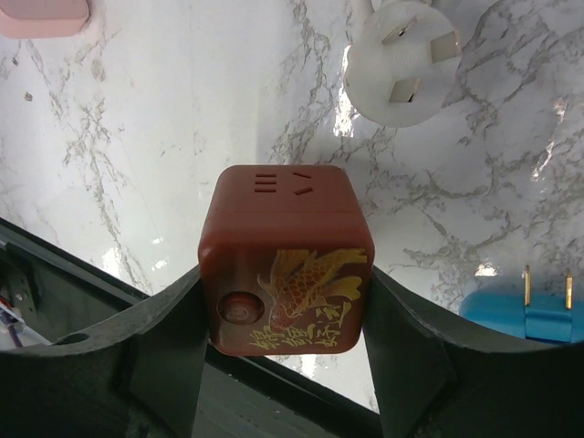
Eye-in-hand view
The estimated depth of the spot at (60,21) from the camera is 19.6 centimeters.
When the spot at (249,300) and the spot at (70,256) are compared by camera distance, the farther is the spot at (70,256).
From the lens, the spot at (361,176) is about 16.5 centimeters away.
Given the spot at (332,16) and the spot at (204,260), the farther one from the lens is the spot at (332,16).
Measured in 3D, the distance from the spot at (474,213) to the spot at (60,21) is 23.5 centimeters.
